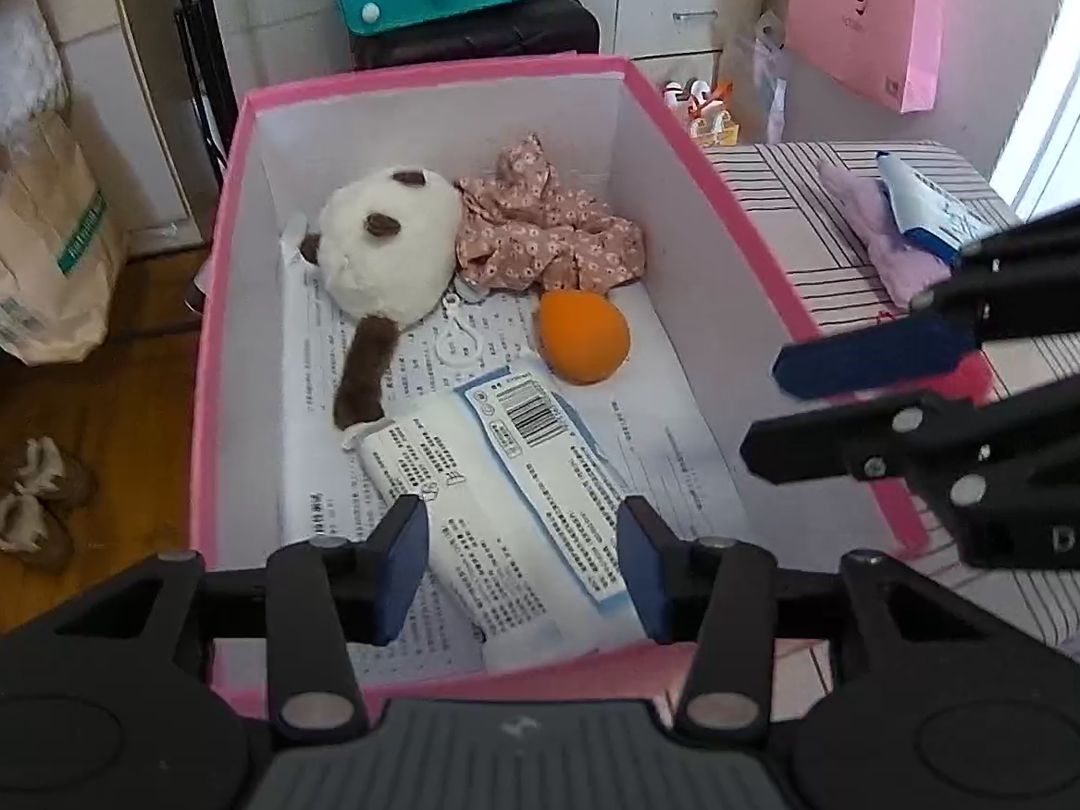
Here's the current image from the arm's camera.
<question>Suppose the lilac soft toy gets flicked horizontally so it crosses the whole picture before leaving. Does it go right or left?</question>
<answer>left</answer>
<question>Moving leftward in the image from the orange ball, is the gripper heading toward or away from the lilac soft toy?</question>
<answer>away from</answer>
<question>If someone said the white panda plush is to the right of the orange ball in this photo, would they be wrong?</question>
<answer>yes</answer>
